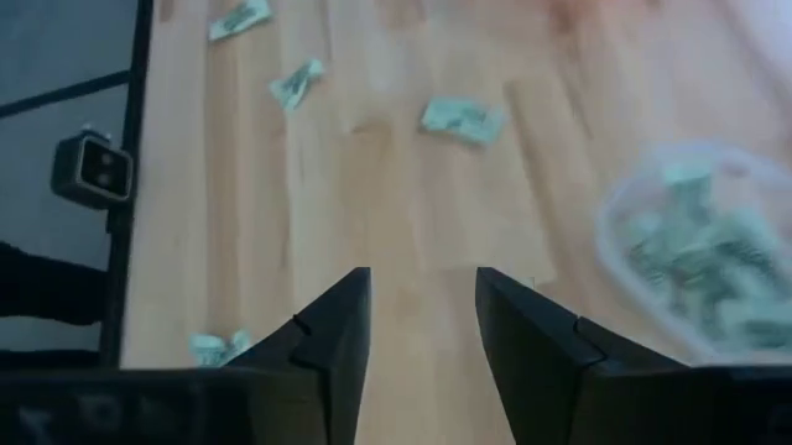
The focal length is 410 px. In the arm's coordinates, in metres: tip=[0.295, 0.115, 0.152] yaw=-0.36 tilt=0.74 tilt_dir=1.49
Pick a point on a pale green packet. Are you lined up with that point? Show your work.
Pale green packet: at (458, 116)
Where the gripper would land if it went straight down: (472, 331)
Gap right in the image: about 0.000 m
Gap up in the image: about 0.156 m
Image right, in the arm's axes = (cos(yaw), sin(yaw)) = (cos(-0.36), sin(-0.36)) = (0.936, -0.352)
Image up, in the arm's axes = (-sin(yaw), cos(yaw)) = (0.352, 0.936)
Move = gap right * image right + gap up * image up = 0.000 * (0.936, -0.352) + 0.156 * (0.352, 0.936) = (0.055, 0.146) m
New position = tip + move = (0.295, 0.115) + (0.055, 0.146) = (0.350, 0.261) m
Length of the move = sqrt(0.055^2 + 0.146^2) = 0.156 m
Lined up (within 0.02 m)? 0.156 >= 0.02, so no
